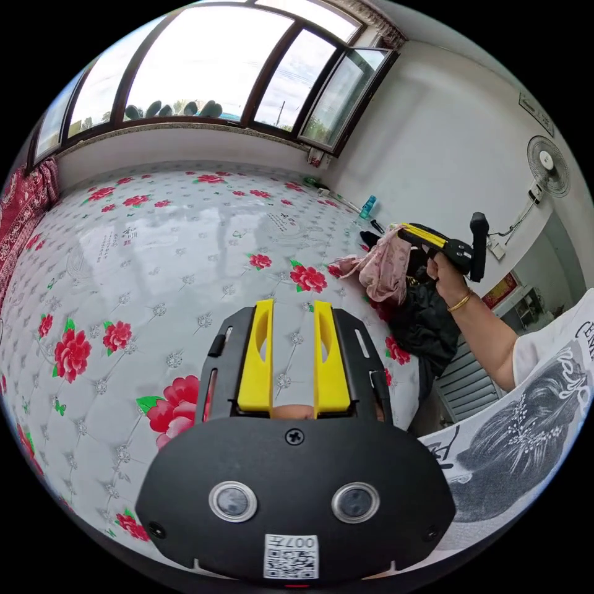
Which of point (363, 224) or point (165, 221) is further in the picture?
point (363, 224)

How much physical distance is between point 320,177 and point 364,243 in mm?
1420

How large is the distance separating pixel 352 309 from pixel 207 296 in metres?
0.495

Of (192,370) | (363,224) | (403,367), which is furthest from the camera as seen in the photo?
(363,224)

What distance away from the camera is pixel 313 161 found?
1.567 m

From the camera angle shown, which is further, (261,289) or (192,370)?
(261,289)

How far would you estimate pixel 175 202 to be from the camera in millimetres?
662

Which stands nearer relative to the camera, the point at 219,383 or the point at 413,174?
the point at 219,383

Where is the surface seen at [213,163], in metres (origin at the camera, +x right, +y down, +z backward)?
(-0.763, -1.226, -1.154)

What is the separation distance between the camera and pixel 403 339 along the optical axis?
1.989ft

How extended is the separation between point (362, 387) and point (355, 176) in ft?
7.111

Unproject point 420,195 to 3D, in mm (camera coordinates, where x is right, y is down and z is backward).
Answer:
(1118, -972, -1188)

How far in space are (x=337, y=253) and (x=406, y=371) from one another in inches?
25.35

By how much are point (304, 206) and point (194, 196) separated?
29.87 inches

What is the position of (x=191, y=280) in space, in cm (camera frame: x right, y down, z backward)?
(-31.4, -5.9, -44.9)

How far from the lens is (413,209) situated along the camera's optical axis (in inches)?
51.19

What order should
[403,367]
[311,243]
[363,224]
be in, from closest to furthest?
[403,367], [311,243], [363,224]

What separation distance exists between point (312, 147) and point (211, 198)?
4.689 feet

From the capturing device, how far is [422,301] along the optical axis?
0.661 m

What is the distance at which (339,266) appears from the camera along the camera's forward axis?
0.795 m

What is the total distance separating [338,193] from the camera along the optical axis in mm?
1847

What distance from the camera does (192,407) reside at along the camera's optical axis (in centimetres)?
26.5

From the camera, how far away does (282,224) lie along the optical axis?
2.812ft
